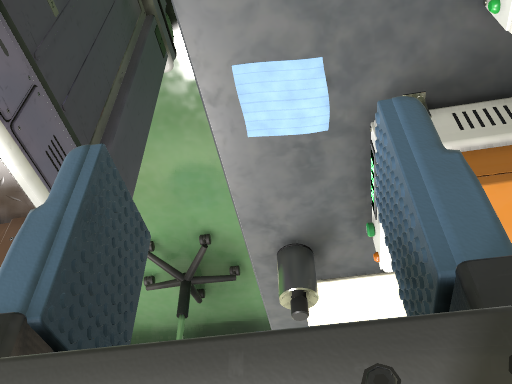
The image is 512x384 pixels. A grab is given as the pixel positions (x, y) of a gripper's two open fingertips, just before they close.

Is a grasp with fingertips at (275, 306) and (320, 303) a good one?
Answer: Yes

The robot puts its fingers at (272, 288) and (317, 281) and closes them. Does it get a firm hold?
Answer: No

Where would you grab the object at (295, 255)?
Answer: [[275, 298], [320, 292]]

